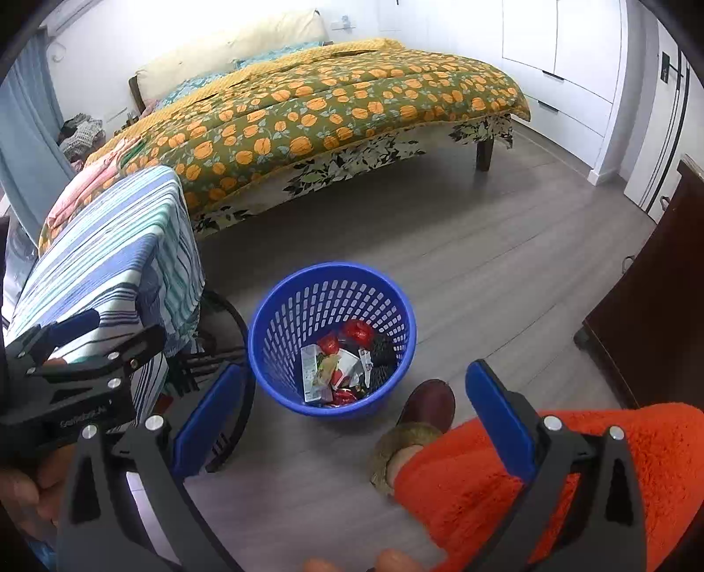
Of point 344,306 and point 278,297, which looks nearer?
point 278,297

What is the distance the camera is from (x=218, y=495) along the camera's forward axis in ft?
1.48

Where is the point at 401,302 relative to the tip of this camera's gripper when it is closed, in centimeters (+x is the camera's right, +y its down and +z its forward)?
(7.4, -1.8, 27.6)

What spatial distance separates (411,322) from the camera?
37.7 centimetres

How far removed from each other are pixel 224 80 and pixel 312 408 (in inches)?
56.08

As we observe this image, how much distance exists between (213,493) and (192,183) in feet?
2.45

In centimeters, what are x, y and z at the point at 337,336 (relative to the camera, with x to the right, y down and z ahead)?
(-3.1, 9.8, 58.2)

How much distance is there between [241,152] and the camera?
1.724 feet

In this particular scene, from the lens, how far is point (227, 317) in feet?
2.38

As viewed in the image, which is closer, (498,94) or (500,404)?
(500,404)

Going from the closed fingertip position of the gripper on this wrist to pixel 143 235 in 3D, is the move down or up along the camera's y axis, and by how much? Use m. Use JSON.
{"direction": "up", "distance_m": 0.104}

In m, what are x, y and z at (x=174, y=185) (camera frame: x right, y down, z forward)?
(-0.276, -0.164, 0.332)

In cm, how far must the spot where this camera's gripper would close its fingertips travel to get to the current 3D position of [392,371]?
38.6

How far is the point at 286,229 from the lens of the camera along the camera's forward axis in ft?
2.96

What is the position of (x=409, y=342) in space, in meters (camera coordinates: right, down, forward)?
(0.079, 0.071, 0.361)

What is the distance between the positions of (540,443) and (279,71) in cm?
144.5

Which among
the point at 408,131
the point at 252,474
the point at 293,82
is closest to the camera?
the point at 252,474

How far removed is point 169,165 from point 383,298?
1.930ft

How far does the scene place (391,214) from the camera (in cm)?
88.7

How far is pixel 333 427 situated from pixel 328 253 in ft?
1.63

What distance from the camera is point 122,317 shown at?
210 mm

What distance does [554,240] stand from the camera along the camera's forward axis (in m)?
0.76

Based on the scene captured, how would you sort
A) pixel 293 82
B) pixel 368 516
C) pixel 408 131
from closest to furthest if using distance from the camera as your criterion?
pixel 368 516 → pixel 293 82 → pixel 408 131

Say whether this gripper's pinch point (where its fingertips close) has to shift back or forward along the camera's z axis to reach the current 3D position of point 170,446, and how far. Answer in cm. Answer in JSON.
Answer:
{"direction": "back", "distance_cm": 7.2}

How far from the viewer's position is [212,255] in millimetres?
878

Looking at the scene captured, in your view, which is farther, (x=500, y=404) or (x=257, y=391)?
(x=257, y=391)

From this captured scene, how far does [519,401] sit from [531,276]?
2.572 feet
